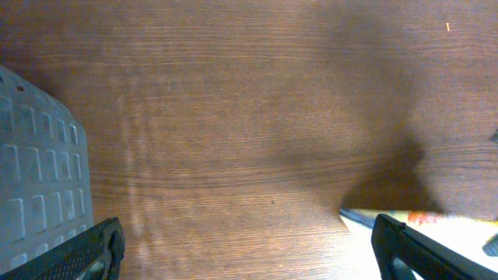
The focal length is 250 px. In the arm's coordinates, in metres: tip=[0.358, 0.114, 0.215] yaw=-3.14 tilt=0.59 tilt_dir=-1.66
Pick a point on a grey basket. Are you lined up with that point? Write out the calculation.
Grey basket: pixel (45, 197)
Going straight down, the gripper lands at: (237, 191)
Offset right in the picture ≈ -0.165 m
Offset up in the picture ≈ -0.001 m
Picture right, in the arm's axes = (cos(yaw), sin(yaw)) = (cos(-3.14), sin(-3.14)) = (-1.000, -0.002)
Picture up, in the arm's axes = (-sin(yaw), cos(yaw)) = (0.002, -1.000)
Move = offset right · picture right + offset up · picture up = -0.165 · (-1.000, -0.002) + (-0.001) · (0.002, -1.000) = (0.165, 0.001) m
Goal = tip + move = (0.358, 0.114) + (0.165, 0.001) = (0.523, 0.115) m
Distance to move = √(0.165² + 0.001²) = 0.165 m
Lined up (within 0.02 m)? 0.165 ≥ 0.02, so no
